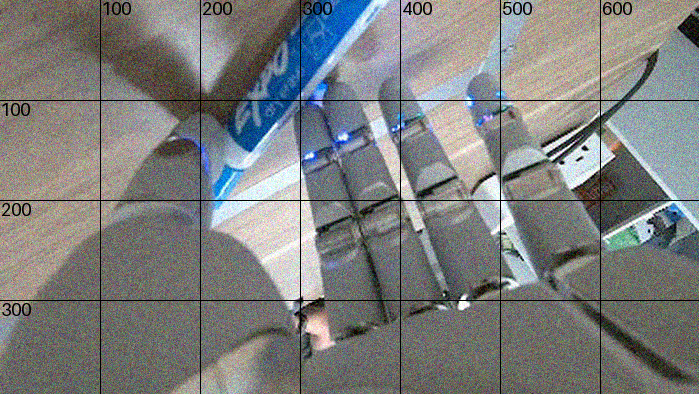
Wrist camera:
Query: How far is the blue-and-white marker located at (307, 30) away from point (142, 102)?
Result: 0.056 m
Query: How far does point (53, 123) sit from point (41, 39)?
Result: 0.027 m
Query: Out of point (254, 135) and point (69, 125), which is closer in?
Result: Point (69, 125)
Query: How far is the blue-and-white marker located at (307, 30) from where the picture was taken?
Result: 0.121 m
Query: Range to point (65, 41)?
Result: 0.091 m
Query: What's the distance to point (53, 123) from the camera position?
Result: 0.106 m
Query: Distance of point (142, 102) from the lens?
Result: 0.118 m
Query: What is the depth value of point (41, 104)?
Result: 0.100 m
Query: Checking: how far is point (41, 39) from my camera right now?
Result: 0.088 m
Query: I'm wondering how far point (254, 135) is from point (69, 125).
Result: 0.057 m
